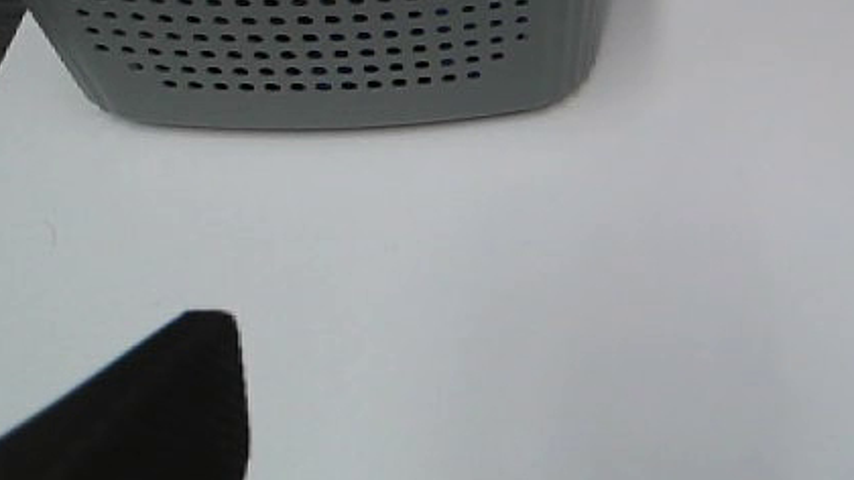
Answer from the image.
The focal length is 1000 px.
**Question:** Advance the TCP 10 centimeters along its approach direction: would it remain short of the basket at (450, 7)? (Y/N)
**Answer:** Y.

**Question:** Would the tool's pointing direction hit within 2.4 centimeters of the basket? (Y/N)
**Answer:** N.

